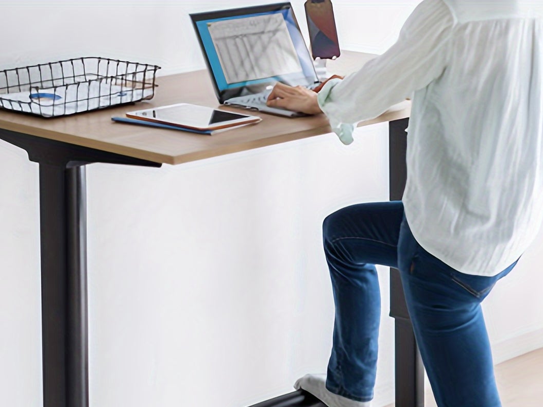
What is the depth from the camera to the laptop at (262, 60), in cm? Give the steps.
Edge pixels: (241, 8), (278, 116)
Real size parallel to the image plane: about 23.7 cm
Apparent size = sqrt((278 - 241)^2 + (116 - 8)^2) = 114 px
Focal length: about 2020 px
Depth = focal length * real size / apparent size = 2020 * 23.7 / 114 = 419.9 cm
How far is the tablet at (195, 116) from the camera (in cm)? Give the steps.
Edge pixels: (112, 117), (260, 120)
Real size parallel to the image plane: about 27.5 cm
Apparent size = sqrt((260 - 112)^2 + (120 - 117)^2) = 148 px
Depth = focal length * real size / apparent size = 2020 * 27.5 / 148 = 375.3 cm
